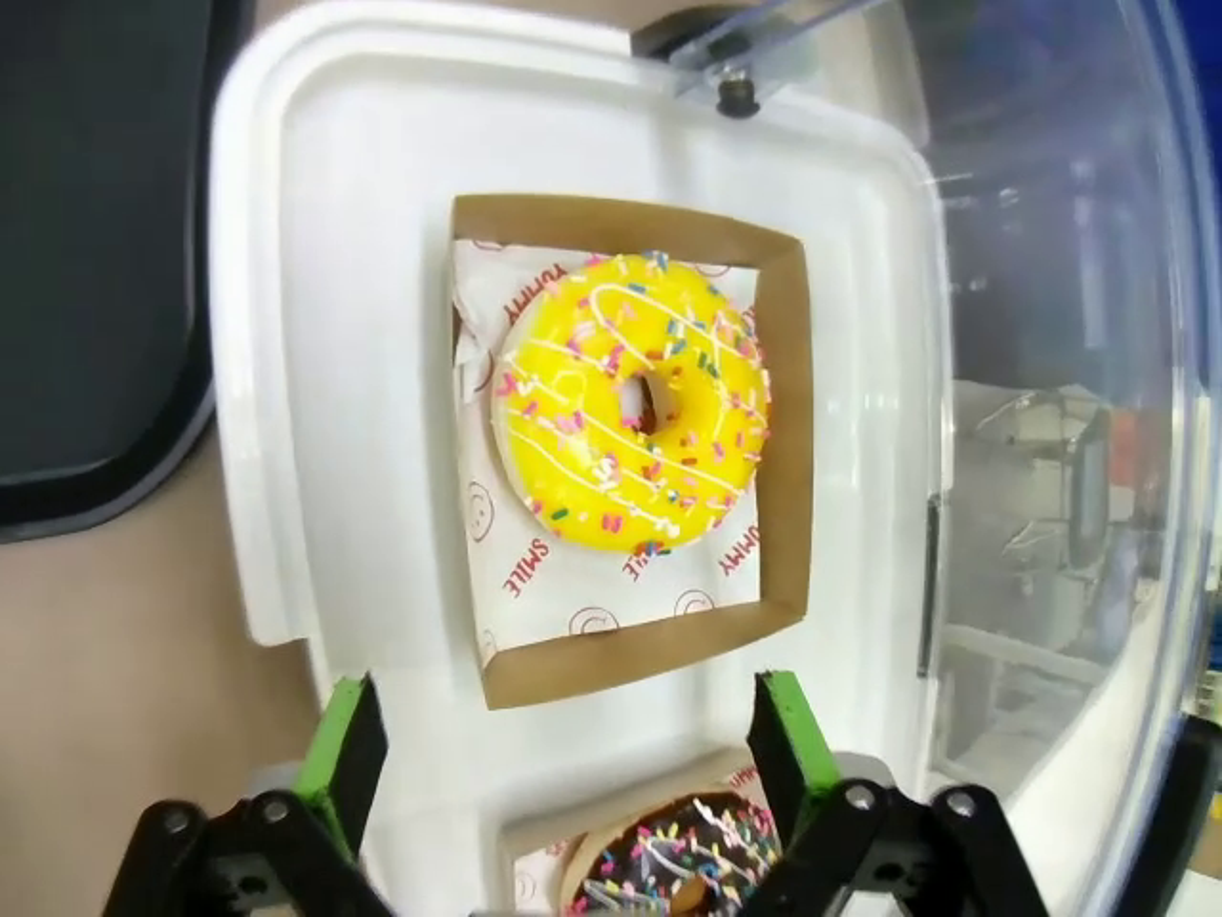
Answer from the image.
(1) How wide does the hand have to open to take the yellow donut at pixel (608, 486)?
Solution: 0.089 meters
